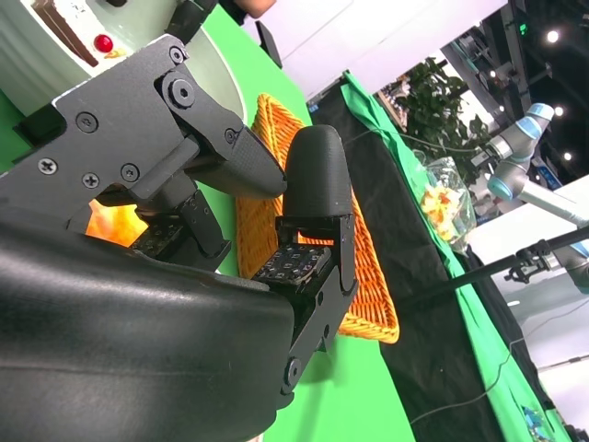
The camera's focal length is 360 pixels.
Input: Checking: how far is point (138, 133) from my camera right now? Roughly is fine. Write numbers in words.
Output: seven centimetres
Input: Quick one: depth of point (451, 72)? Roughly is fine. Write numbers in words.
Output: four hundred ninety-seven centimetres
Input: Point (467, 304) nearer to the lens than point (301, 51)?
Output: yes
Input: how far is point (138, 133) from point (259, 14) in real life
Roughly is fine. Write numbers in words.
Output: one hundred ten centimetres
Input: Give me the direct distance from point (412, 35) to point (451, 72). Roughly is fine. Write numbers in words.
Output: two hundred seventy-eight centimetres
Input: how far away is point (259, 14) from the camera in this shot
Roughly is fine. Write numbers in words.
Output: one hundred one centimetres
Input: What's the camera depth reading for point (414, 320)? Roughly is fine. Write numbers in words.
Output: eighty-six centimetres
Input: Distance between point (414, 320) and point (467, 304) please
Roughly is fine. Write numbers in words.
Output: thirteen centimetres
